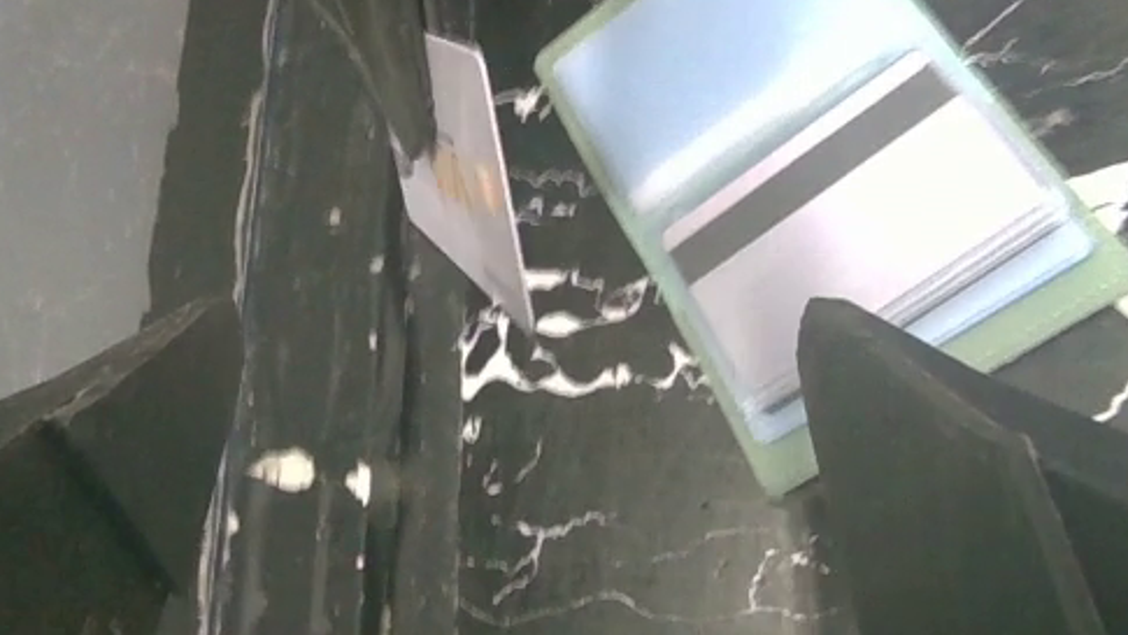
Would nudging the camera leftward bring the striped card at (859,215) closer to the middle of the view?
Answer: No.
If I put my fingers on the right side of the striped card at (859,215), from the camera's view, are they between the striped card at (859,215) and the white card at (473,203)?
Answer: No.
